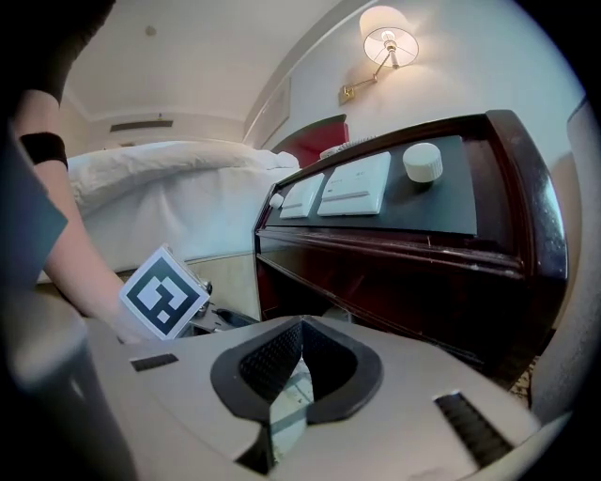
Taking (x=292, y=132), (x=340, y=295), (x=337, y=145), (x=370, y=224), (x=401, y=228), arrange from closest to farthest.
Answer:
(x=401, y=228), (x=370, y=224), (x=340, y=295), (x=337, y=145), (x=292, y=132)

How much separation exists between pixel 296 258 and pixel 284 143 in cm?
135.5

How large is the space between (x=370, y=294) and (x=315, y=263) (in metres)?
0.09

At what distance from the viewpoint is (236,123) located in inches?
96.26

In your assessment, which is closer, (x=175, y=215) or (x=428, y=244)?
(x=428, y=244)

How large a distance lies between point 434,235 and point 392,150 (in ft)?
0.38

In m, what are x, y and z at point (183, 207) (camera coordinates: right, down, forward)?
(-0.314, -0.098, 0.305)

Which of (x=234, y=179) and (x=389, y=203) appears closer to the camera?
(x=389, y=203)

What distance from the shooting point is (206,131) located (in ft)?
6.97

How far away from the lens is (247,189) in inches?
15.99

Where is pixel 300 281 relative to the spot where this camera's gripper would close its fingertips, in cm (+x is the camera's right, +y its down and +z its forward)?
(0.5, 0.5, 10.9)

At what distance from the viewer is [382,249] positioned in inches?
4.37

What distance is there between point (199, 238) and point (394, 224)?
43.1 cm

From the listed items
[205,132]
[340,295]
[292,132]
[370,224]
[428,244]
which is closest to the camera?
[428,244]

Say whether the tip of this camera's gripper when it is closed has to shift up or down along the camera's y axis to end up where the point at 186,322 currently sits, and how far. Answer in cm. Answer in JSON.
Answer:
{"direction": "down", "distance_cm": 2.1}

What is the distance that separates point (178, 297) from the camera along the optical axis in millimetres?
102

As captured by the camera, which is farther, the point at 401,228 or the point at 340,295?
the point at 340,295

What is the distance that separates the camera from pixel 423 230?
0.09 meters

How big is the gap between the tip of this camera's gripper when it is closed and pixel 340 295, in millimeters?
70

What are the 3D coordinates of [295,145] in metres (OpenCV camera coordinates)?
(-0.055, -0.801, 1.008)

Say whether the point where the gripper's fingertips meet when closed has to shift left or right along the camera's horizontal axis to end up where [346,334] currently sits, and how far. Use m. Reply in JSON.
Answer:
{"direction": "right", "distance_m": 0.034}

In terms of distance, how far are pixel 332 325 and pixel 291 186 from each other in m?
0.32

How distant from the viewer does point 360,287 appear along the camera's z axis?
0.13 meters

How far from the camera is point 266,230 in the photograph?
33.0cm

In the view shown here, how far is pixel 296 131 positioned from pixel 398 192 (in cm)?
124.7

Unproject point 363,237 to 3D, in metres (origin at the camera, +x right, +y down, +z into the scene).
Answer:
(0.061, -0.007, 0.134)

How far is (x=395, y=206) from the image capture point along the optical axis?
115 millimetres
